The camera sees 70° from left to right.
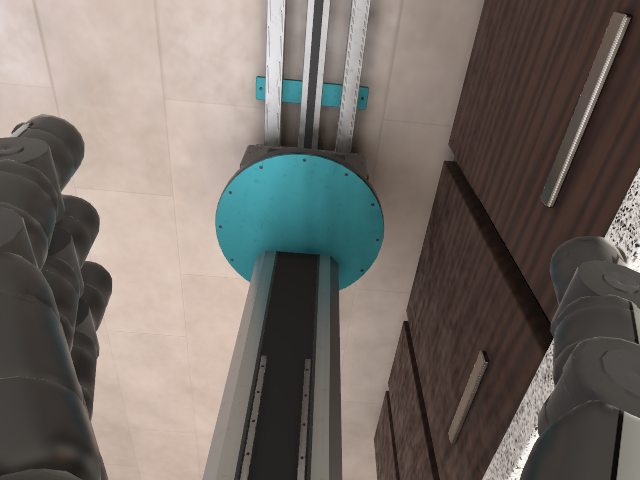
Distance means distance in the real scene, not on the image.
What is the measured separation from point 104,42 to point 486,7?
3.085 feet

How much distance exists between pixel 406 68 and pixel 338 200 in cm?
39.9

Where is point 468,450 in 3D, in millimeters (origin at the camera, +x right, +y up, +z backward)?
(298, -422, -921)

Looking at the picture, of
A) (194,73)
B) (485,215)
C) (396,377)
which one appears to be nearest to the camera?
(485,215)

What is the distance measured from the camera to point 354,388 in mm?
1876

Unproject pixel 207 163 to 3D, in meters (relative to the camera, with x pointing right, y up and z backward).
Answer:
(-0.331, 0.225, -1.354)

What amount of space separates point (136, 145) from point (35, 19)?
37.8 centimetres

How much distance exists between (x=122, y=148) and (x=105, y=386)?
1.091 metres

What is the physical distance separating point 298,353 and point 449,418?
1.326 feet

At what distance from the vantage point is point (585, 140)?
2.016 ft

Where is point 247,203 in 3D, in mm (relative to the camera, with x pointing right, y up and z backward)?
(-180, 90, -1139)

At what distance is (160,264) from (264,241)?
54.1 cm

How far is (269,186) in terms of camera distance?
111.2cm

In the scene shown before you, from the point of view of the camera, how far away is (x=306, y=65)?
1172 millimetres

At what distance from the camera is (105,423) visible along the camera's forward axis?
204.1cm

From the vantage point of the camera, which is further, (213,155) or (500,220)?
(213,155)

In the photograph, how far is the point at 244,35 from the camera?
1162mm

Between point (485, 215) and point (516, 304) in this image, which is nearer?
point (516, 304)

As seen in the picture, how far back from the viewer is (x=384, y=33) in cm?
115.2

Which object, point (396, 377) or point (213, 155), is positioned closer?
point (213, 155)

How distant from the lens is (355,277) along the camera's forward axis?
4.119 feet

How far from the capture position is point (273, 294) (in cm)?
106.6

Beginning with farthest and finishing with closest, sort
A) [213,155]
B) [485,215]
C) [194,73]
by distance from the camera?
[213,155], [194,73], [485,215]
